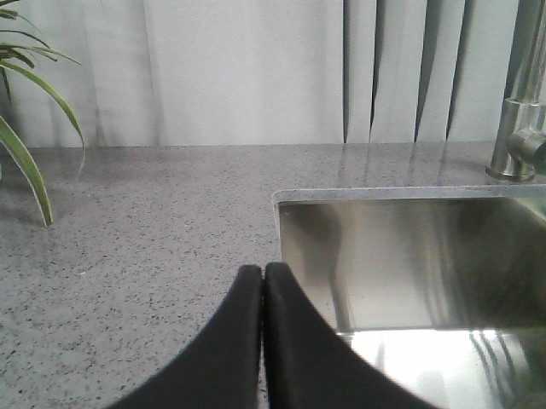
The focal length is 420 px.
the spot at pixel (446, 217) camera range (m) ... 0.514
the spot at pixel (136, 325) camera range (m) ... 0.283
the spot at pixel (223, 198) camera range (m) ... 0.476
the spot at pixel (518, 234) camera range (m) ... 0.516
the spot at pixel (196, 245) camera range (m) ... 0.379
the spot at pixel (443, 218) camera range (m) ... 0.514
